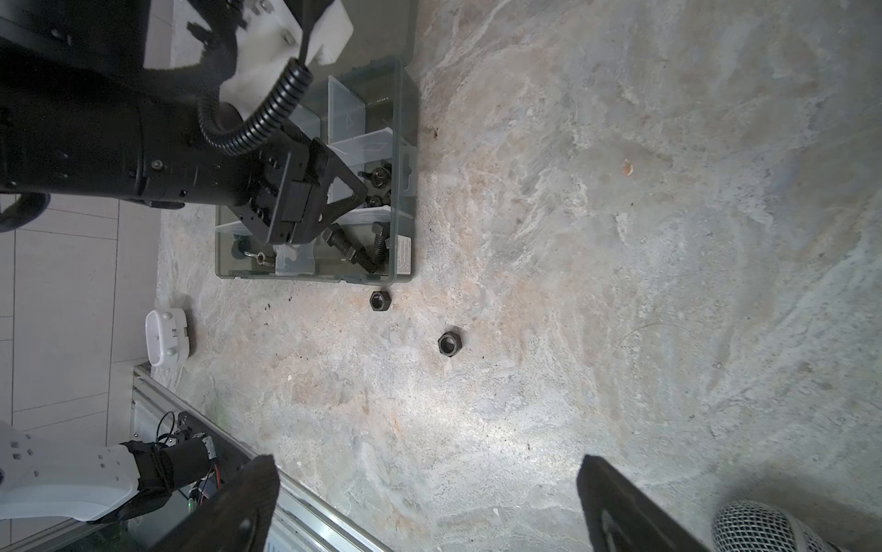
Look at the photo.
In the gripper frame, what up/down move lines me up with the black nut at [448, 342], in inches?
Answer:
Down by 3.6 inches.
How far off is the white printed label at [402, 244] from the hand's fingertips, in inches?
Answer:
9.1 inches.
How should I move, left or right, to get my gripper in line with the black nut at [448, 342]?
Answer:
Right.
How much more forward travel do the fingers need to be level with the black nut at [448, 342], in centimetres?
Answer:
19.7 centimetres.
